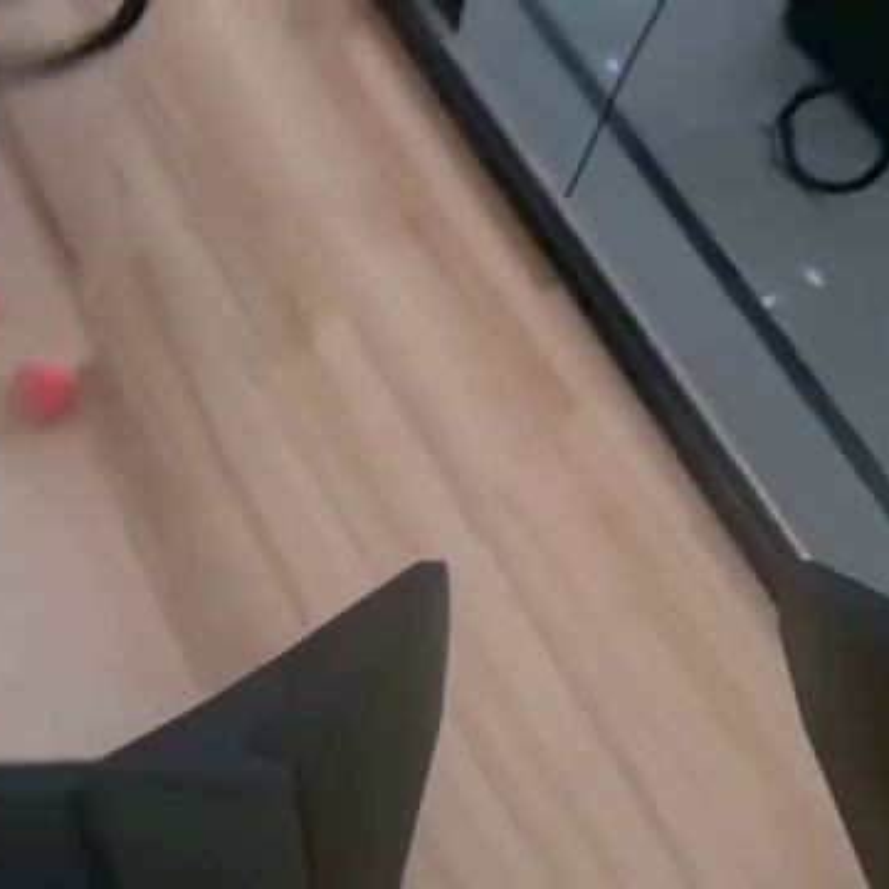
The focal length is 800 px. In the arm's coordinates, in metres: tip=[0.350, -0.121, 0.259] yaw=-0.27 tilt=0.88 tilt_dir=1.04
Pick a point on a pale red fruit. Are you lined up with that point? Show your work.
Pale red fruit: at (45, 379)
Spot straight below the gripper: (382, 775)
Gap right in the picture ≈ -0.163 m
Gap up in the picture ≈ 0.152 m
Picture right, in the arm's axes = (cos(yaw), sin(yaw)) = (cos(-0.27), sin(-0.27)) = (0.964, -0.267)
Picture up, in the arm's axes = (-sin(yaw), cos(yaw)) = (0.267, 0.964)
Move = gap right × picture right + gap up × picture up = -0.163 × (0.964, -0.267) + 0.152 × (0.267, 0.964) = (-0.117, 0.190) m
Target = tip + move = (0.350, -0.121) + (-0.117, 0.190) = (0.233, 0.069) m
Length of the move = √((-0.117)² + 0.190²) = 0.223 m
Lined up (within 0.02 m)? 0.223 ≥ 0.02, so no
